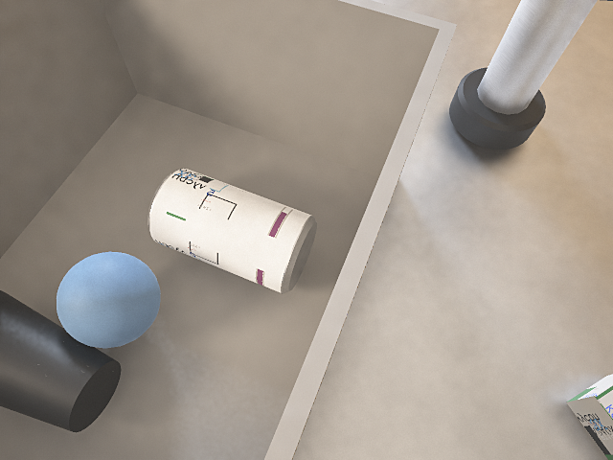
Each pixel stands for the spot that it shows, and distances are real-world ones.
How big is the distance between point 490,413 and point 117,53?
45.2 centimetres

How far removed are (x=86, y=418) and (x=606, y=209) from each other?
0.47m

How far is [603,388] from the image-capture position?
0.31 m

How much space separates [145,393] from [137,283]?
93mm

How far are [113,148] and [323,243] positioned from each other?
0.23 m

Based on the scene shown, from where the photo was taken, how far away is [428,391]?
0.33 m

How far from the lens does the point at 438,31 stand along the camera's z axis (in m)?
0.28

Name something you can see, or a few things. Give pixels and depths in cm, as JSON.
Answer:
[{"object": "ball", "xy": [108, 300], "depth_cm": 27.7}]

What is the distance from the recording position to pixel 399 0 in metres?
0.56

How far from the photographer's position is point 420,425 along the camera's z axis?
0.32 meters

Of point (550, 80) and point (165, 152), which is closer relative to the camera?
point (165, 152)

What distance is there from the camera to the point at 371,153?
40.0 cm

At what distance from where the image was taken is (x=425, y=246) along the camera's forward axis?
15.48 inches

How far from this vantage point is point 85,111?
40.5 centimetres

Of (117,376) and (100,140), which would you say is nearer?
(117,376)

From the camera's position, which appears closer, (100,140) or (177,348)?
(177,348)

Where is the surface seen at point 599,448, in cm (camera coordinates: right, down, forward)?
(21.4, 16.0, 31.9)

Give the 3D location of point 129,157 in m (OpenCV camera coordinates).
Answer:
(-0.173, -0.071, 0.426)
